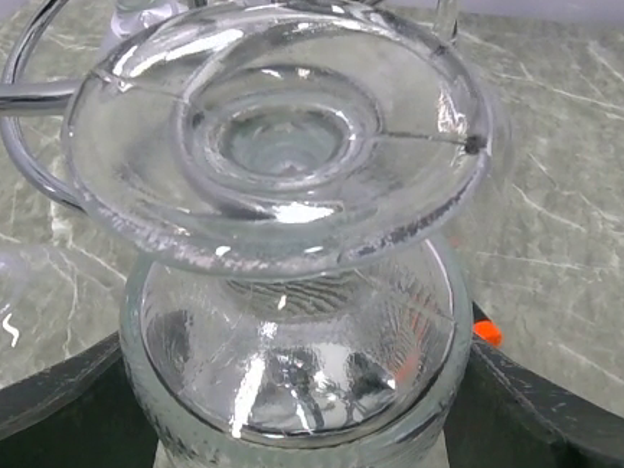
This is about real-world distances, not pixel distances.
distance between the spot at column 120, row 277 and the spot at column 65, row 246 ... 56 millimeters
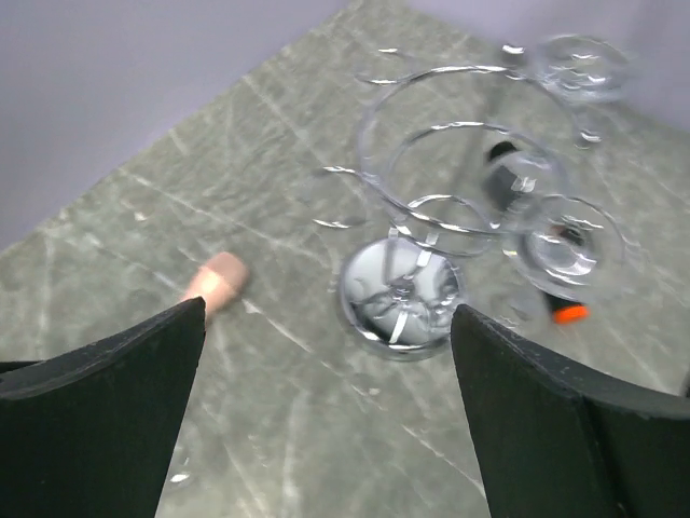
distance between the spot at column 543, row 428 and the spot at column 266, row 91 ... 657 millimeters
